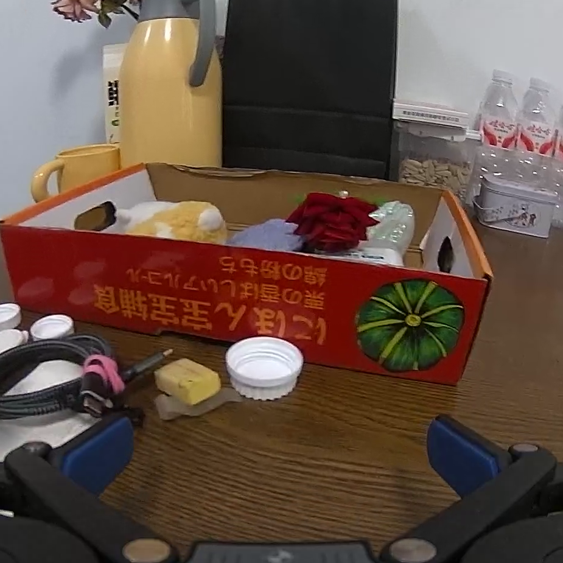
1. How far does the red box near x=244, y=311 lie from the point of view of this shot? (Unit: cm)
25.7 centimeters
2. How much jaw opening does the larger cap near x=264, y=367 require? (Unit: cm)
4.0 centimeters
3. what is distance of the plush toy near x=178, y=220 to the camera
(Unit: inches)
13.2 inches
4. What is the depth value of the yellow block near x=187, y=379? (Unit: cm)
22.3 centimeters
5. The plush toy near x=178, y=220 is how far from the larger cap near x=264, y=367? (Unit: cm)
15.6 centimeters
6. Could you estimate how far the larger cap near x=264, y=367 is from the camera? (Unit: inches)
9.3 inches
